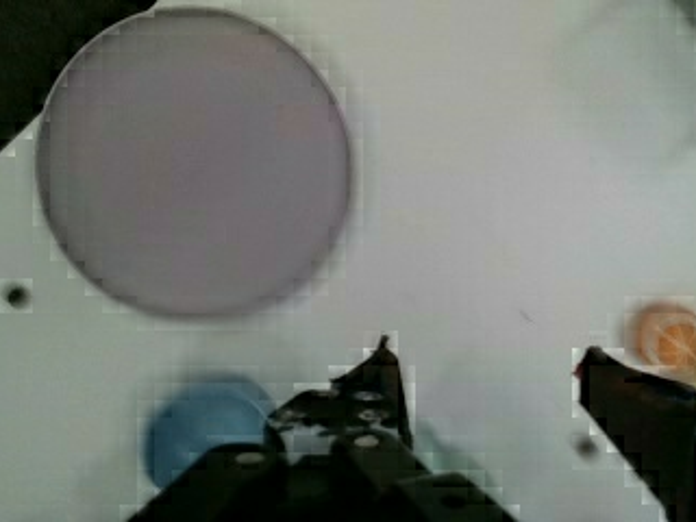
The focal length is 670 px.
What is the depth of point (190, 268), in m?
0.52
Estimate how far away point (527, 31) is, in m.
0.55
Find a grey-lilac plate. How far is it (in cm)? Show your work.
Position in the image: (192, 164)
Edge pixels: (35, 163), (349, 163)
Apparent size = 349 − 35 = 314 px
Actual size ≈ 23.8 cm
Distance = focal length × actual size / apparent size = 670 × 23.8 / 314 = 50.8 cm
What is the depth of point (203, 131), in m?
0.51
